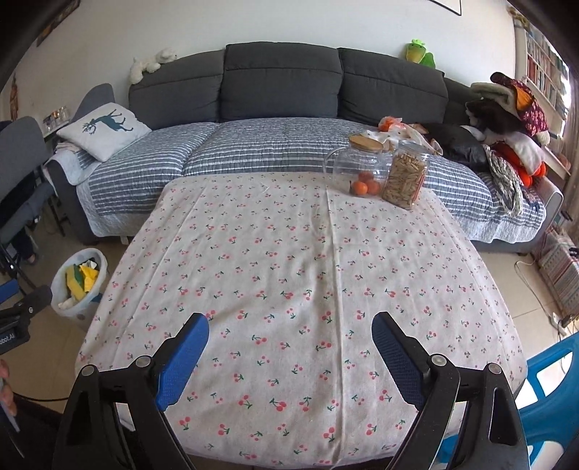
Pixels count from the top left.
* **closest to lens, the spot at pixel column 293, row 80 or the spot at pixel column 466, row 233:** The spot at pixel column 466, row 233
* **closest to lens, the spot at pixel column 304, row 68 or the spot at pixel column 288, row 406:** The spot at pixel column 288, row 406
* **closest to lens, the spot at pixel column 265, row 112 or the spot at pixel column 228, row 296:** The spot at pixel column 228, row 296
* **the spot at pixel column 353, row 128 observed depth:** 775mm
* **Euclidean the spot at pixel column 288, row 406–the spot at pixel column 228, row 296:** 171mm
